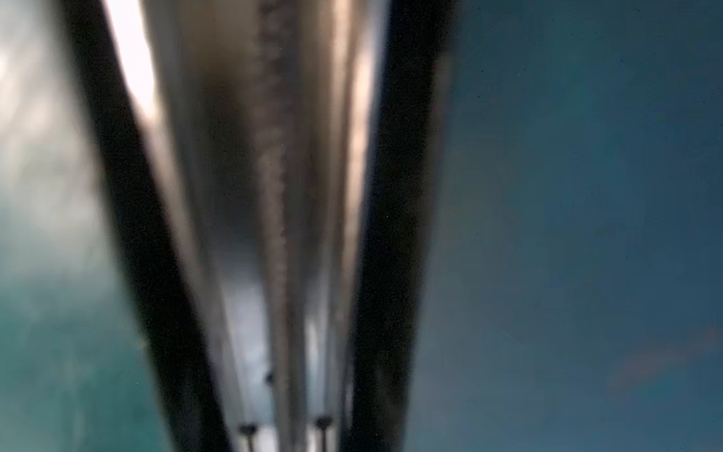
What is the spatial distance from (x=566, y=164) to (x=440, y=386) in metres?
0.044

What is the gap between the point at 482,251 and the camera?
67mm

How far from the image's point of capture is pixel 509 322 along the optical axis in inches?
3.07

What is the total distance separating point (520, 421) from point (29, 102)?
3.97 inches

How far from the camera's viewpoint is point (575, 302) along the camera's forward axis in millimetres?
78

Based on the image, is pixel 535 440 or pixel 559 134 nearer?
pixel 559 134

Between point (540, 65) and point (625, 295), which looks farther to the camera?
point (625, 295)

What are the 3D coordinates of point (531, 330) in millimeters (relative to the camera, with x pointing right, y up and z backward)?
(28, -17, -80)

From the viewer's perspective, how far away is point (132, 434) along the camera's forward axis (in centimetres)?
7.7

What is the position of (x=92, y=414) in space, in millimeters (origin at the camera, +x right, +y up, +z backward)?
(-49, -32, -71)

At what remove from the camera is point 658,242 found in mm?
73

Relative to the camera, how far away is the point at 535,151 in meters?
0.058

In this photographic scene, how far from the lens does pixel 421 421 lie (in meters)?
0.091

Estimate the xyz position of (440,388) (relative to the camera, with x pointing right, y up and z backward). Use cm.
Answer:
(1.4, -2.9, -8.5)

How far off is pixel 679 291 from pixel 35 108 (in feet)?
0.317

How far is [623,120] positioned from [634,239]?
20 mm

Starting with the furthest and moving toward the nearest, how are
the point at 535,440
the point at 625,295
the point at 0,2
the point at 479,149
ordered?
the point at 535,440
the point at 625,295
the point at 479,149
the point at 0,2

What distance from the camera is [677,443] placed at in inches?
4.43

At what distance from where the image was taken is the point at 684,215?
2.79 inches

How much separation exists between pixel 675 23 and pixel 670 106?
0.40 inches

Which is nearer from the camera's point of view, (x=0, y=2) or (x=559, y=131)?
(x=0, y=2)

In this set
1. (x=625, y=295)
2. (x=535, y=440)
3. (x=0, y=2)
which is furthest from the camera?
(x=535, y=440)
